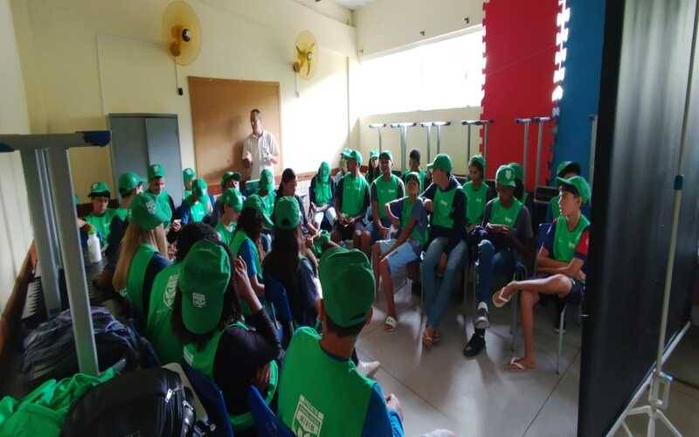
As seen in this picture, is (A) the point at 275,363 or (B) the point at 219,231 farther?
(B) the point at 219,231

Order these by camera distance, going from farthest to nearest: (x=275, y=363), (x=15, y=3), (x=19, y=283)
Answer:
(x=15, y=3) → (x=19, y=283) → (x=275, y=363)

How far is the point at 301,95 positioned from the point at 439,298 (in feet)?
15.9

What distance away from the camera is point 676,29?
102cm

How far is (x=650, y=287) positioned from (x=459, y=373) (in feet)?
4.76

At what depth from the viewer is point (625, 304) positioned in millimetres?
1002

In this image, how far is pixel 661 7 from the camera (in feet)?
2.95

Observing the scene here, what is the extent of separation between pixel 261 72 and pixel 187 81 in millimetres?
1203

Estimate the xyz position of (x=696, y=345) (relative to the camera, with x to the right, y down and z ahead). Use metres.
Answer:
(2.35, 0.86, 2.55)

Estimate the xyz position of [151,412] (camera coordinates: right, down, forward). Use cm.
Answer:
(-43, 42, 82)

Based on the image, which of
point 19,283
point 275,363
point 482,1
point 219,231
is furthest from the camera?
point 482,1

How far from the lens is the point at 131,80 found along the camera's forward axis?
15.3 feet

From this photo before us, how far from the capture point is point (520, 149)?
187 inches

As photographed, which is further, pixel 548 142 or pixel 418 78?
pixel 418 78

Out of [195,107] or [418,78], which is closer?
[195,107]

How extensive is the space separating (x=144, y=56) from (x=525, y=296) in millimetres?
5065

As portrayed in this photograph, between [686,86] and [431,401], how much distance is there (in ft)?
6.03

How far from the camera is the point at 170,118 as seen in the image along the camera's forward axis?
4727mm

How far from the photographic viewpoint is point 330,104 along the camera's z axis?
6.91 meters

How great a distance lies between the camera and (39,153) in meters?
1.45

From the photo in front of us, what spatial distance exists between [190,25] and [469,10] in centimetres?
374

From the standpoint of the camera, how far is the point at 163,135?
466 centimetres

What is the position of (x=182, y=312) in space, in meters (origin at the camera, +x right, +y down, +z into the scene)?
(-0.54, 0.30, 1.21)
